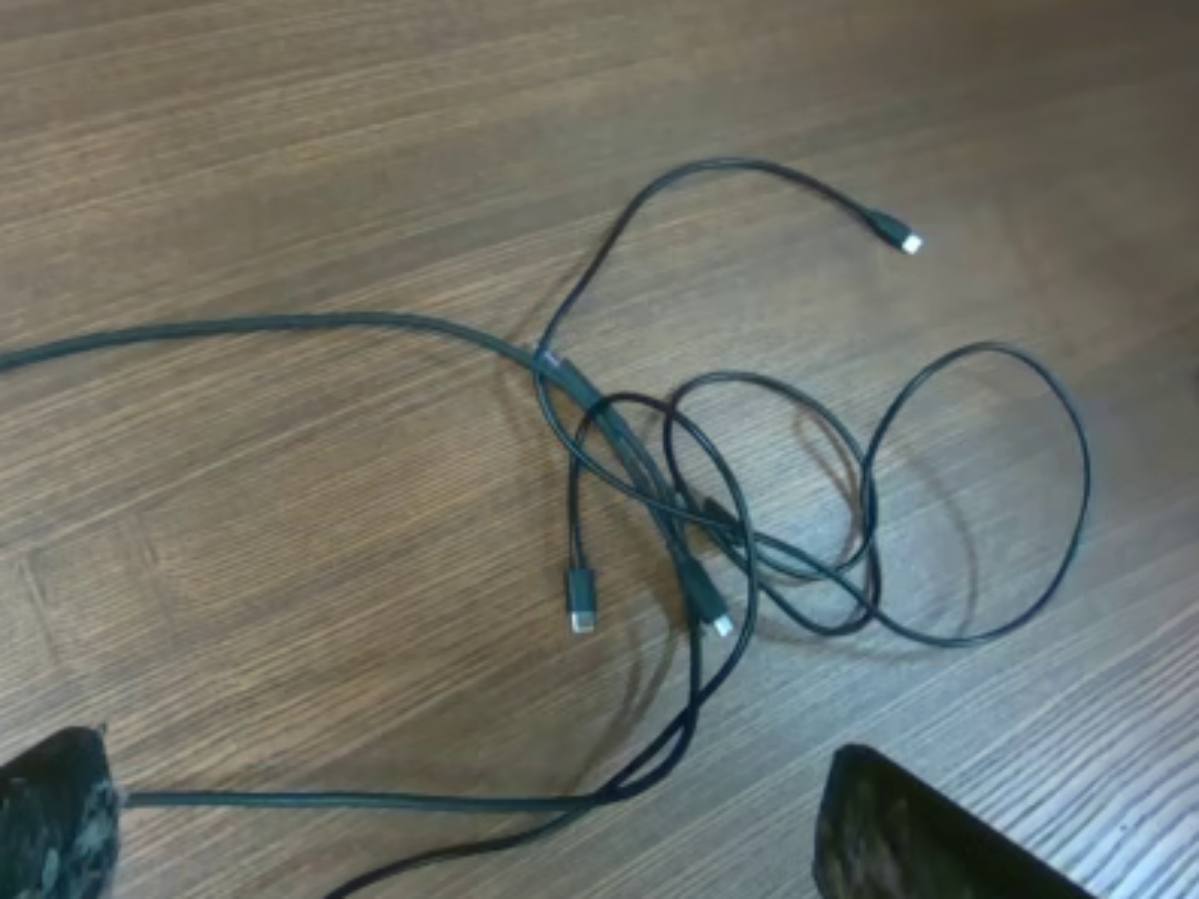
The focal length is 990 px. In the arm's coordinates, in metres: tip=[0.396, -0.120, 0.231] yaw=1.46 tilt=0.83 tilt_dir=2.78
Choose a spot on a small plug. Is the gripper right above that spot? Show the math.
Small plug: pixel (582, 600)
Going straight down, the gripper lands at: (273, 781)
Gap right in the image ~ 0.107 m
Gap up in the image ~ 0.065 m
Image right, in the arm's axes = (cos(yaw), sin(yaw)) = (cos(1.46), sin(1.46)) = (0.111, 0.994)
Image up, in the arm's axes = (-sin(yaw), cos(yaw)) = (-0.994, 0.111)
Move = gap right * image right + gap up * image up = 0.107 * (0.111, 0.994) + 0.065 * (-0.994, 0.111) = (-0.053, 0.114) m
Target = tip + move = (0.396, -0.120) + (-0.053, 0.114) = (0.343, -0.006) m
Length of the move = sqrt((-0.053)**2 + 0.114**2) = 0.126 m
Lined up (within 0.02 m)? 0.126 >= 0.02, so no
